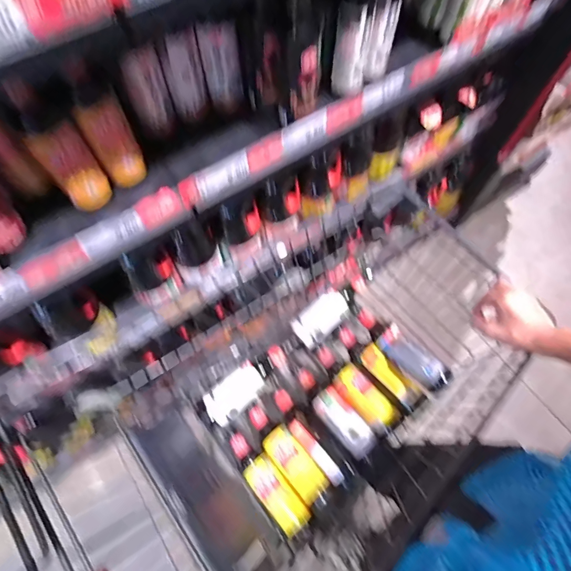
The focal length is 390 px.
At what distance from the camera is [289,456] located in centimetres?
77.6

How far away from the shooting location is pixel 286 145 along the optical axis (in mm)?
646

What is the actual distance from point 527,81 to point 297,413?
1.00 m

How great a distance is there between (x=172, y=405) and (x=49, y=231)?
0.45 metres

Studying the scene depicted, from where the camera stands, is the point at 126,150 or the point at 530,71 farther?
the point at 530,71

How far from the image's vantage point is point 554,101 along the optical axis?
2.953 feet

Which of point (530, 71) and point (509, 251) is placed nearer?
point (530, 71)

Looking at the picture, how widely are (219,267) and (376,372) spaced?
1.336 ft

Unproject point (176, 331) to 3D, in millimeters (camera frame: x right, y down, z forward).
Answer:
(-314, 132, 1121)

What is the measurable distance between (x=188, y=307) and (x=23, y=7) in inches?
34.01

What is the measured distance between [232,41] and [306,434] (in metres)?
0.71

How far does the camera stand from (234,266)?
0.89 metres

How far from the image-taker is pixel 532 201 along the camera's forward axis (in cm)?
157.0

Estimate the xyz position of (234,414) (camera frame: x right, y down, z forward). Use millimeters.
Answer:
(-110, 280, 845)

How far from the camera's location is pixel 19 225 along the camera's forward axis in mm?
555

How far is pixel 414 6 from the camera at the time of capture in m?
0.75

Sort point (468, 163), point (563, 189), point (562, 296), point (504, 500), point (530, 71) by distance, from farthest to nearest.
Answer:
point (563, 189) → point (562, 296) → point (468, 163) → point (530, 71) → point (504, 500)

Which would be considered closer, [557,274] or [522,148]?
[522,148]

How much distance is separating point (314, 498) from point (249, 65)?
0.79 m

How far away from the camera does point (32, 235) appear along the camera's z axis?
58.0cm

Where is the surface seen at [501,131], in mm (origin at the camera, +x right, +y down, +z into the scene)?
(626, -446, 1129)

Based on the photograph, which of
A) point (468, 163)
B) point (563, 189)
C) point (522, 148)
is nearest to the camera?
point (522, 148)

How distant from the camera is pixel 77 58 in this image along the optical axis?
1.507 ft
